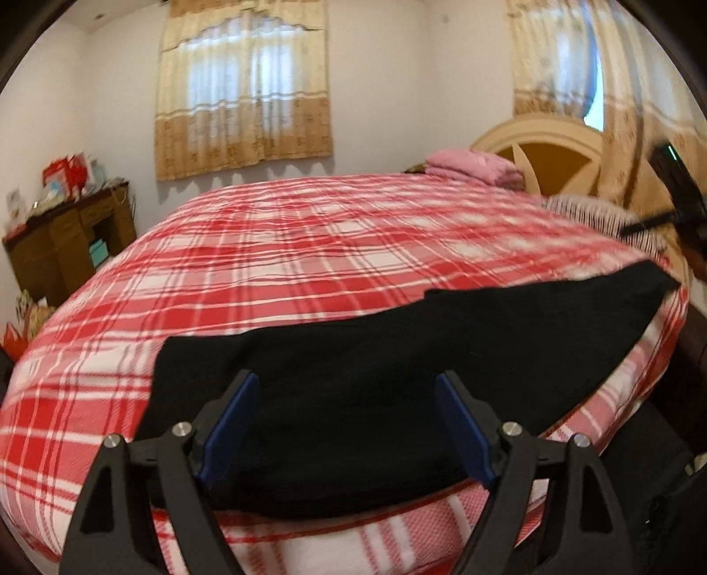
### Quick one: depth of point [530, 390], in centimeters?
17.4cm.

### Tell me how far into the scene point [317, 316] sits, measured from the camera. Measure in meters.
Around 0.257m.

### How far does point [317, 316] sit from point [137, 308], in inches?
Straight line: 8.2in.

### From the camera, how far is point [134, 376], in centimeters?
Its depth is about 15.8cm.

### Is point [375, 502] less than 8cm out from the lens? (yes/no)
No

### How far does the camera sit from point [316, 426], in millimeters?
Looks like 150mm.

